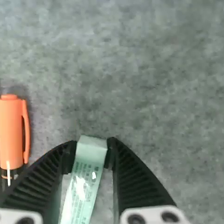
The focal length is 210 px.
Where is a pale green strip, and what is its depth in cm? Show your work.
Position in the image: (84, 181)
Endpoints: (70, 178), (98, 185)
Span in the image = √((98 - 70)² + (185 - 178)²) = 29 px
True span ≈ 1.6 cm
Distance = focal length × true span / span in the image = 210 × 1.6 / 29 = 11.6 cm
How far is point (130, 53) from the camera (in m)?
0.112
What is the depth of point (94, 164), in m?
0.111
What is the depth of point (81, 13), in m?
0.111
